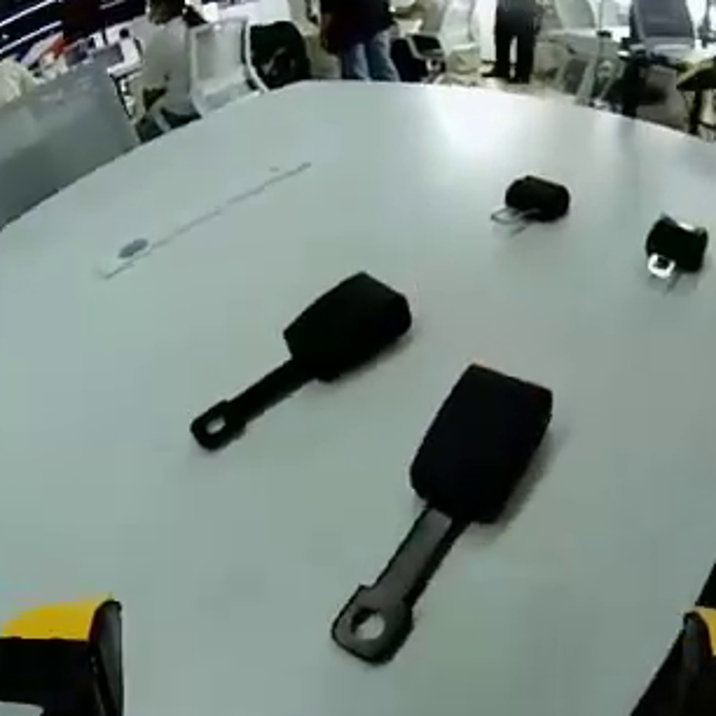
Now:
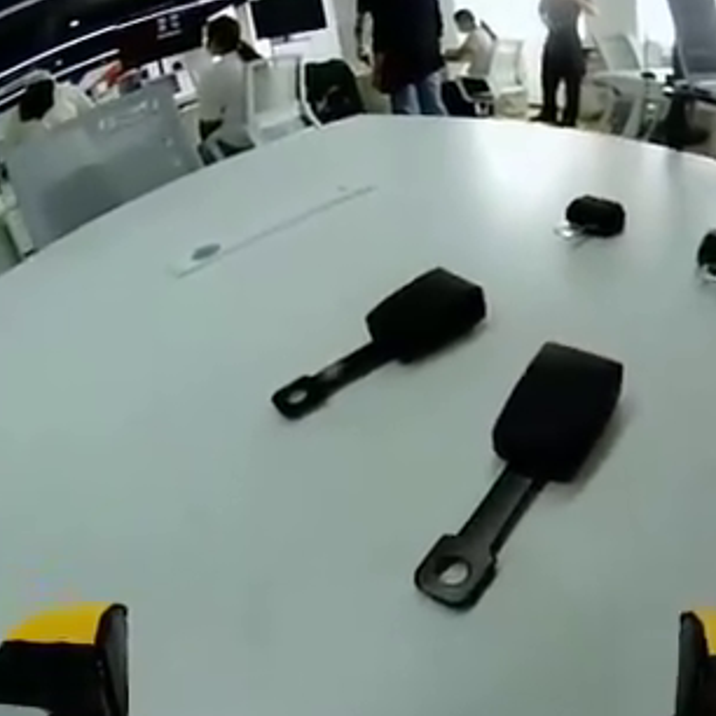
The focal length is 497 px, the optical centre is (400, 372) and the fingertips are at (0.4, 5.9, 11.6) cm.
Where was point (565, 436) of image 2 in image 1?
[486, 475]
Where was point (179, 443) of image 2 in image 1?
[102, 466]
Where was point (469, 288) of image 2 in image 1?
[391, 298]
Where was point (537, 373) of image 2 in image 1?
[458, 402]
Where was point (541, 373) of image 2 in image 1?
[463, 402]
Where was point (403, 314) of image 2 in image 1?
[321, 331]
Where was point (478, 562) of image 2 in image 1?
[394, 615]
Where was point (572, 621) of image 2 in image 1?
[492, 671]
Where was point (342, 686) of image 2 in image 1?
out of view
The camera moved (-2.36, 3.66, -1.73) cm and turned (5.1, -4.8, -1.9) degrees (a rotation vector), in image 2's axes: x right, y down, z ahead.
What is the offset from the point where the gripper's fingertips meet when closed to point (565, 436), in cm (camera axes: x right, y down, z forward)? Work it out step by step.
Match in image 1: (486, 475)
Lens distortion: small
Corrected for the turn = (486, 475) rotated by (-5.1, 4.8, 1.9) degrees = (528, 528)
Disparity in y = 528 − 436 = 92 px
Pixels from centre = 528 − 372 = 156 px
Depth = (focal length × move down − pixels from centre × move ahead) / disparity = (497 × 3.66 − 156 × (-1.73)) / 92 = (1819.02 − (-269.88)) / 92 = 2088.9 / 92 = 22.7 cm
Right of the camera ≈ 7.8 cm
Down from the camera ≈ 3.0 cm
From the fingertips = (right, down, depth) − fingertips = (7.8, 3.0, 22.7) − (0.4, 5.9, 11.6) = (7.4, -2.9, 11.1) cm
Is that point where the fingertips would close? no
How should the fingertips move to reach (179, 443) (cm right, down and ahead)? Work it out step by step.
Match in image 1: (102, 466)
Lens distortion: too large to triangulate
Depth by eye ≈ 29.7 cm
Right of the camera ≈ -14.4 cm
Down from the camera ≈ 4.6 cm
From the fingertips = (right, down, depth) − fingertips = (-14.4, 4.6, 29.7) − (0.4, 5.9, 11.6) = (-14.8, -1.3, 18.1) cm
Is that point where the fingertips would close? no
